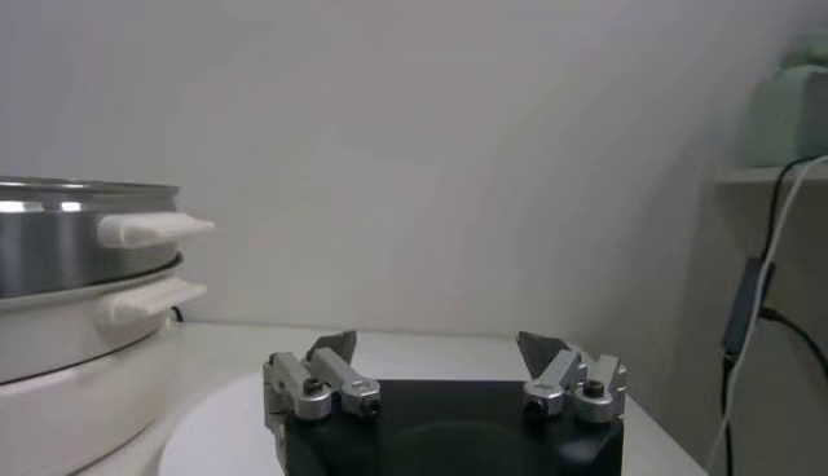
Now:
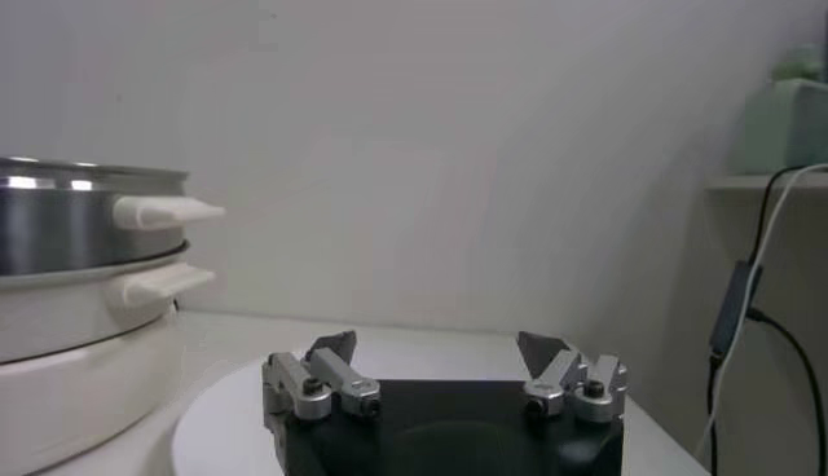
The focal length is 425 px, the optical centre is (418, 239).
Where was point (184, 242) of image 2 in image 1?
[177, 256]
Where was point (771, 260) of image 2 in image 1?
[784, 256]
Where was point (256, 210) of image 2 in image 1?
[256, 218]
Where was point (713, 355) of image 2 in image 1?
[726, 355]
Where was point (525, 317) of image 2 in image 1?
[530, 320]
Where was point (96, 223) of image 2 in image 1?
[83, 243]
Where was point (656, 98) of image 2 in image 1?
[659, 93]
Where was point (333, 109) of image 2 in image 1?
[329, 115]
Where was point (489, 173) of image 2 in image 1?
[489, 175]
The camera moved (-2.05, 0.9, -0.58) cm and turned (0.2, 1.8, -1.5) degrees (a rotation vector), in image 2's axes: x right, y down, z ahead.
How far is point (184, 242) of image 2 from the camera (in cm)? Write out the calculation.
Same point in image 1: (177, 256)
Lens distortion: small
With the camera's turn undone = (177, 256) rotated by (-0.2, -1.8, 1.5) degrees = (159, 251)
Disparity in x = 159 - 184 = -25 px
Pixels from centre = 159 - 418 = -259 px
Depth = (focal length * move right - pixels from centre * move ahead) / disparity = (425 * (-2.05) - (-259) * (-0.58)) / (-25) = (-871.25 - 150.22) / (-25) = -1021.47 / (-25) = 40.9 cm
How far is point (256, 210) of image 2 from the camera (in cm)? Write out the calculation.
Same point in image 1: (256, 218)
Lens distortion: small
With the camera's turn undone = (256, 218) rotated by (-0.2, -1.8, 1.5) degrees = (241, 215)
Disparity in x = 241 - 256 = -15 px
Pixels from centre = 241 - 418 = -177 px
Depth = (focal length * move right - pixels from centre * move ahead) / disparity = (425 * (-2.05) - (-177) * (-0.58)) / (-15) = (-871.25 - 102.66) / (-15) = -973.91 / (-15) = 64.9 cm
